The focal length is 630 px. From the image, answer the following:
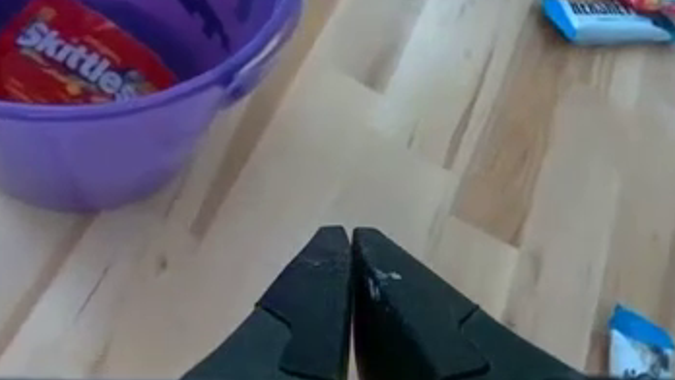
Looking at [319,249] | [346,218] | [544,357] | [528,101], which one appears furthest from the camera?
[528,101]

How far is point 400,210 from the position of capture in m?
0.299

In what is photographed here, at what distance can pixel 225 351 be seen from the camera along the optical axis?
64 millimetres

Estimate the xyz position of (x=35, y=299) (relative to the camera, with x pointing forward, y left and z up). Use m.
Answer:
(0.238, 0.116, -0.042)

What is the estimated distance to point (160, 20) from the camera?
0.287m

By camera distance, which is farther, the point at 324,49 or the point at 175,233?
the point at 324,49

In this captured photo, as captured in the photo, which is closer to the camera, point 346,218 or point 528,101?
point 346,218

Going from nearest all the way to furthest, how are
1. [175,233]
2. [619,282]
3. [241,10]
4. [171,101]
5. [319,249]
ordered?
1. [319,249]
2. [171,101]
3. [241,10]
4. [175,233]
5. [619,282]

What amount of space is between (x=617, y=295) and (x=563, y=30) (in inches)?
5.95

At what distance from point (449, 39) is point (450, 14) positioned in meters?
0.018

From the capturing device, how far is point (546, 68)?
0.360 metres

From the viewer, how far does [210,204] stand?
273 millimetres

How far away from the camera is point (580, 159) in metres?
0.341

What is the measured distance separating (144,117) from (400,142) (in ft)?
0.563

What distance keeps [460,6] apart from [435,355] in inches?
12.86

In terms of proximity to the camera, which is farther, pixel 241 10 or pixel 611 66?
pixel 611 66

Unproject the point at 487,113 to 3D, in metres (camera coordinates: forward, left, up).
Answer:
(0.336, -0.079, 0.041)

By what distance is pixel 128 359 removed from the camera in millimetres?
240

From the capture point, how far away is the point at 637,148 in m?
0.356

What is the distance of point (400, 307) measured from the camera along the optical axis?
7.5cm

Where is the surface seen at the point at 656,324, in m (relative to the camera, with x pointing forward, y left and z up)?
(0.315, -0.153, -0.064)

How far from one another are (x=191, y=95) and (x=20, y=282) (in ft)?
0.422

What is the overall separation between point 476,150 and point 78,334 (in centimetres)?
20.5
